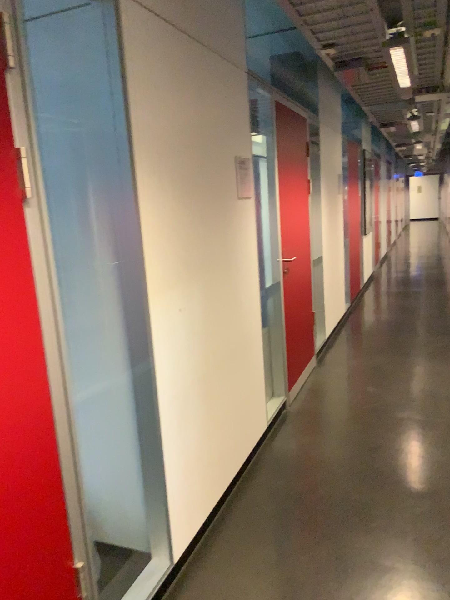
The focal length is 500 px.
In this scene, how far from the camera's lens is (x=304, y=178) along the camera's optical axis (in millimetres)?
4039

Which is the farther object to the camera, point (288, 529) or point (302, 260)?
point (302, 260)

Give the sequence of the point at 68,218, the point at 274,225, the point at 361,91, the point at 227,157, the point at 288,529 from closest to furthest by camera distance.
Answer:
the point at 68,218
the point at 288,529
the point at 227,157
the point at 274,225
the point at 361,91

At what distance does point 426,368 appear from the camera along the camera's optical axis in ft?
13.8

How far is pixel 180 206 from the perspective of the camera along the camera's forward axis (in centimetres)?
202

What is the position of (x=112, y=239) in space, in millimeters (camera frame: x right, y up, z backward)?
(-400, 195, -1782)

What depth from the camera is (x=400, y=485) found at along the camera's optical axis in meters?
2.50

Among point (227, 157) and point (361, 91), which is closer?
point (227, 157)

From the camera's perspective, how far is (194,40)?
213 centimetres

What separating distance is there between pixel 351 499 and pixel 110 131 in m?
1.99

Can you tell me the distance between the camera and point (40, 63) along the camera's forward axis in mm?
1794

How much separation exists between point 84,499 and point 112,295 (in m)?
0.91

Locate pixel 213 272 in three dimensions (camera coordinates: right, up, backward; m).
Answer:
(-0.05, 0.10, -2.33)

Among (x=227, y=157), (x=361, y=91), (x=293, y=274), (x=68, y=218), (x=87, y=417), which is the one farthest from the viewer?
(x=361, y=91)

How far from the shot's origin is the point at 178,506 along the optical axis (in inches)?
78.9

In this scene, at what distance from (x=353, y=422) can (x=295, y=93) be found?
2.50 metres

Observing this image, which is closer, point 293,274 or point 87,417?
point 87,417

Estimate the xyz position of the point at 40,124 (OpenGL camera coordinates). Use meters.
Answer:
(-0.68, 0.63, -1.84)

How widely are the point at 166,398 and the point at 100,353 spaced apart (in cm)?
31

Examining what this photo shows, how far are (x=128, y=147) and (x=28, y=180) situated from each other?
0.51 metres

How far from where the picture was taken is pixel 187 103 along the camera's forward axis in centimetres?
207

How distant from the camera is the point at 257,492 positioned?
8.35 ft

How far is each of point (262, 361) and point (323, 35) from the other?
1880 mm
